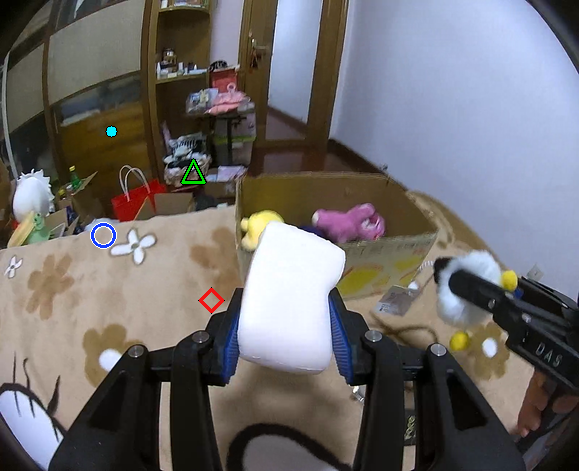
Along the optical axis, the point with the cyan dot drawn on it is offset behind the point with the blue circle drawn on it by 54.6 cm.
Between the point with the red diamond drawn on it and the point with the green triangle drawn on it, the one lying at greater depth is the point with the green triangle drawn on it.
